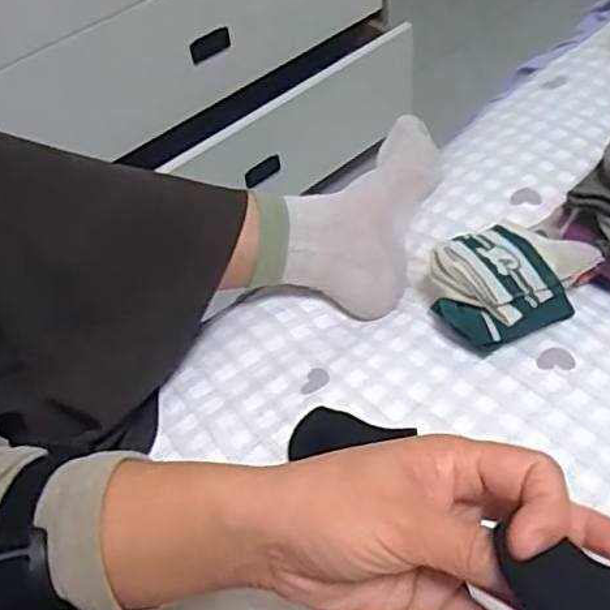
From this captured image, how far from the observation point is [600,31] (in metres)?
0.777

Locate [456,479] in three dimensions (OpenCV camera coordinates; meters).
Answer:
(0.060, 0.068, 0.286)

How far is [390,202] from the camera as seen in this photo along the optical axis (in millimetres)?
620

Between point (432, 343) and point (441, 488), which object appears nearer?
point (441, 488)

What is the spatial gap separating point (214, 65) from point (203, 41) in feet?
0.162

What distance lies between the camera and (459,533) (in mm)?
267

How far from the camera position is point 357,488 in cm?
27.9

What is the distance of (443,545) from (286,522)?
0.060 metres

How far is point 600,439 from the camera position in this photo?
19.20 inches

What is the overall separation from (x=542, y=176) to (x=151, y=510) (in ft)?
1.619

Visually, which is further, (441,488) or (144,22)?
(144,22)

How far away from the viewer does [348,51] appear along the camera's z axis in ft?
4.243

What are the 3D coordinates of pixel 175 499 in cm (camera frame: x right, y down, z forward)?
(-5.2, 7.9, 29.9)

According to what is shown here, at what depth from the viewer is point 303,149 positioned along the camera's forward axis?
1.260 meters

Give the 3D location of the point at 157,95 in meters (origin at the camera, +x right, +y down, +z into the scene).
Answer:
(-0.230, -0.327, 1.138)

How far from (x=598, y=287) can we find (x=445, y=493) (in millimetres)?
344

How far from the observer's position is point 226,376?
0.568 metres

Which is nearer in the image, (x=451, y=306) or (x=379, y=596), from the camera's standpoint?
(x=379, y=596)

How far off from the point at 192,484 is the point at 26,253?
250mm

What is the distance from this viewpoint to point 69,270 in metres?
0.496

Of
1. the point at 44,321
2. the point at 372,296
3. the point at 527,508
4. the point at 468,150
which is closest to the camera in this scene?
the point at 527,508

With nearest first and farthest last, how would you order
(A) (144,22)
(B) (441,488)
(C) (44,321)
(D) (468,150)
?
(B) (441,488)
(C) (44,321)
(D) (468,150)
(A) (144,22)

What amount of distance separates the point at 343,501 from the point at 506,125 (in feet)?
1.745
